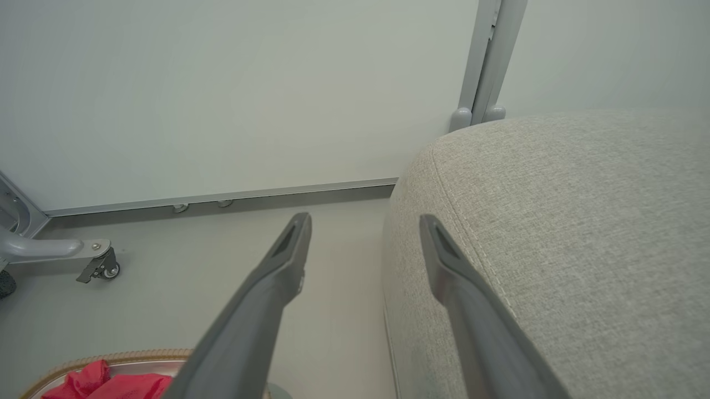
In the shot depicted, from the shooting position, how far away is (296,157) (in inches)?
22.54

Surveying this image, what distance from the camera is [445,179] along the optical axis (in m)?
0.233

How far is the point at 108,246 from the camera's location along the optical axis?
1.720ft

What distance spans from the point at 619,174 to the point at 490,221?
9.3 centimetres

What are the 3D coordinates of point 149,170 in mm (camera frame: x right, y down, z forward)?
(-428, -58, 559)

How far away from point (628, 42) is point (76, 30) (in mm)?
923

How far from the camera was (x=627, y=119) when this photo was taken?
0.774 ft

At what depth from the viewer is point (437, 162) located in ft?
0.833

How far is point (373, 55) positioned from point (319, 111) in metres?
0.135

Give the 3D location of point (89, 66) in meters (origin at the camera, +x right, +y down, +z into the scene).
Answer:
(-0.431, -0.215, 0.419)

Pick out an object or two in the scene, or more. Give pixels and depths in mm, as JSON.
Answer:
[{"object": "seat", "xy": [554, 221], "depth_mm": 164}, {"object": "pale wall", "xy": [222, 83], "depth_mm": 462}, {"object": "caster", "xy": [99, 266], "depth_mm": 516}]

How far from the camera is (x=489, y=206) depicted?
19.1 cm

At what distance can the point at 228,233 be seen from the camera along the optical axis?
0.631 meters

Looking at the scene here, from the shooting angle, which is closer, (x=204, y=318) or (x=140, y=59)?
(x=140, y=59)

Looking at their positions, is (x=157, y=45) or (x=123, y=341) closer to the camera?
(x=157, y=45)

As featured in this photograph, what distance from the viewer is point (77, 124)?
1.568 feet

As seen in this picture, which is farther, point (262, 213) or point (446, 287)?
point (262, 213)

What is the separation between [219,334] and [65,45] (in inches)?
23.60
